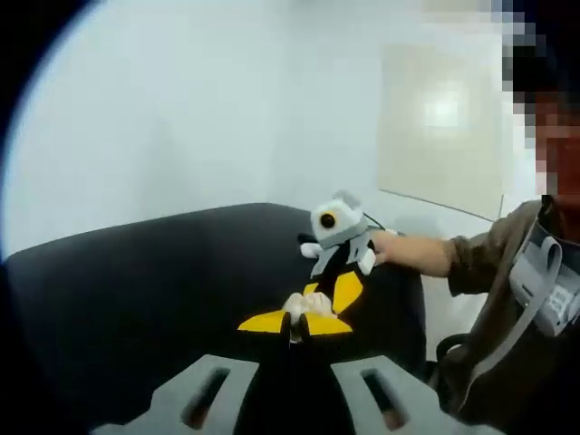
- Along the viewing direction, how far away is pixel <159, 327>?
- ~140 mm
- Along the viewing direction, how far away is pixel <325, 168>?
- ~842 mm
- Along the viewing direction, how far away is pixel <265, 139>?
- ~859 mm
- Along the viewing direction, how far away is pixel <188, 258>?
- ~295 mm
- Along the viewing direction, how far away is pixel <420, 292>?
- ~268 mm
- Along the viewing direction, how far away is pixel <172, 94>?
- ~413 mm
